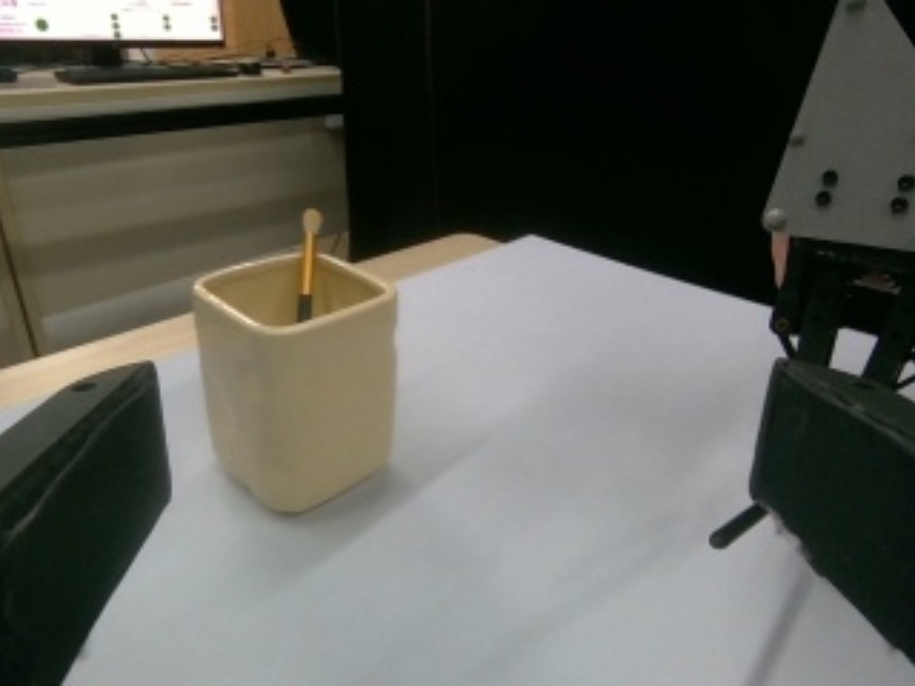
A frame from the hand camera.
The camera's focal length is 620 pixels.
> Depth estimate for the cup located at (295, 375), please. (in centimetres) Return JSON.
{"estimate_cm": 27.1}
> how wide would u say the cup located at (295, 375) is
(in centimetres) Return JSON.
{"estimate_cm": 9.5}
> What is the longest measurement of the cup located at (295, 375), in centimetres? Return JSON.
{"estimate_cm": 13.6}
